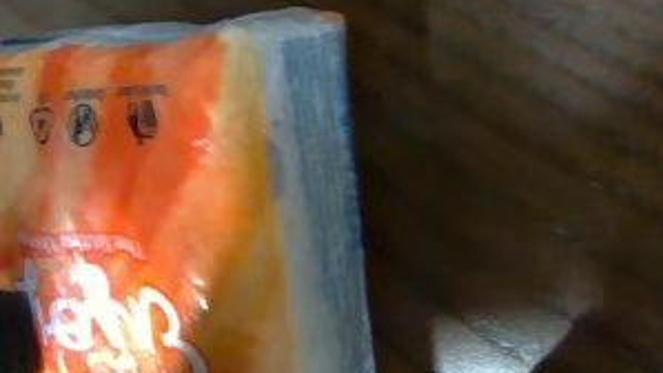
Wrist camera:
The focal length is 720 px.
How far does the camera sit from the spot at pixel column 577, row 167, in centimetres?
8.3 centimetres.
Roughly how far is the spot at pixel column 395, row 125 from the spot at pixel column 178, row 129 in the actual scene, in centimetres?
It's about 3.0 centimetres.
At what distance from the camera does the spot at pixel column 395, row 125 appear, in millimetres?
Its depth is about 91 millimetres.
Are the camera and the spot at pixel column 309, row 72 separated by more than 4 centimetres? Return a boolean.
true
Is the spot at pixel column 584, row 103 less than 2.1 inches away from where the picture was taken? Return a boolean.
false
